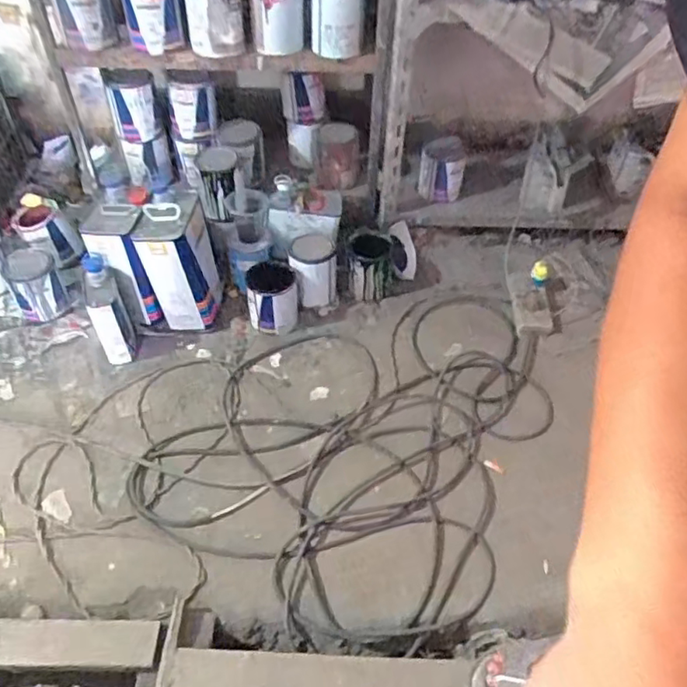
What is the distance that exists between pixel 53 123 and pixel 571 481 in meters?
1.668

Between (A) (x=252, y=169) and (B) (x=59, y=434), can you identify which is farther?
(A) (x=252, y=169)

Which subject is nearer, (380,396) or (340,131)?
(380,396)

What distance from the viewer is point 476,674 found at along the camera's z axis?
832 millimetres

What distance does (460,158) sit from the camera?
58.63 inches

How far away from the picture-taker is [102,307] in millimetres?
1163

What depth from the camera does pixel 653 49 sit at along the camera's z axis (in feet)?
3.825

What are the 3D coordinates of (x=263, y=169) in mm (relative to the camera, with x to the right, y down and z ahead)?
(-179, -388, 1355)

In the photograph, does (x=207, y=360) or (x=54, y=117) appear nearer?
(x=207, y=360)

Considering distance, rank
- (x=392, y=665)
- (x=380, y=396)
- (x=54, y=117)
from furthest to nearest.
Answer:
(x=54, y=117)
(x=380, y=396)
(x=392, y=665)

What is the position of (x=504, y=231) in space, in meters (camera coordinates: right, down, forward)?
(0.402, -0.280, 1.518)

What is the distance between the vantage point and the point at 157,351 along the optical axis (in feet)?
4.263

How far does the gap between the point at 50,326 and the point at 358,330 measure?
0.687 meters

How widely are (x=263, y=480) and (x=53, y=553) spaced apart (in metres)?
0.365

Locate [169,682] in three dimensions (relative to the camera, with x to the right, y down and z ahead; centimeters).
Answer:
(-24.4, 47.4, 85.0)

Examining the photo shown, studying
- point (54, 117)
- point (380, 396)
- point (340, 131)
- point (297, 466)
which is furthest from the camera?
point (54, 117)

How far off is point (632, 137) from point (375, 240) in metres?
0.630

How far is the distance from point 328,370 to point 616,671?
1057 mm

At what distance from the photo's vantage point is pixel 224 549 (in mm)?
1026

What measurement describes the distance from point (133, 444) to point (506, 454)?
0.705 meters

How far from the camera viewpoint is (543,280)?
1.421m

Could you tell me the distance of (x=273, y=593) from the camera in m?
0.981

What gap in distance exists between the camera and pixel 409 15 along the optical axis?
1.124m
